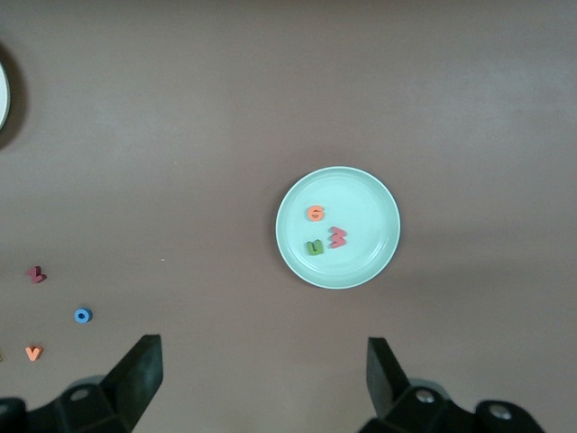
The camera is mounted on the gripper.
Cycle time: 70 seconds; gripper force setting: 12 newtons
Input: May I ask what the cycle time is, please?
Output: The cycle time is 70 seconds.
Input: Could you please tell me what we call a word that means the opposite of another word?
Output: An antonym
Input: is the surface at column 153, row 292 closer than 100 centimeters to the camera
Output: yes
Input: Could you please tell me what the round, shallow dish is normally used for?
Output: Serving or holding food
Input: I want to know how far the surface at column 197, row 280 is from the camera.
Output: about 59.3 centimeters
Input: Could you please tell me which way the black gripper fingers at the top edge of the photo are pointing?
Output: The black gripper fingers are actually at the bottom edge of the photo, and they point upward.
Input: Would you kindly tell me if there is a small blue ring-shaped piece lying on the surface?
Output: Yes, there is.
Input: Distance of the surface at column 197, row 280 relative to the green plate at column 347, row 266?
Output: about 25.5 centimeters
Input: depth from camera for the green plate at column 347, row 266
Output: about 58.5 centimeters
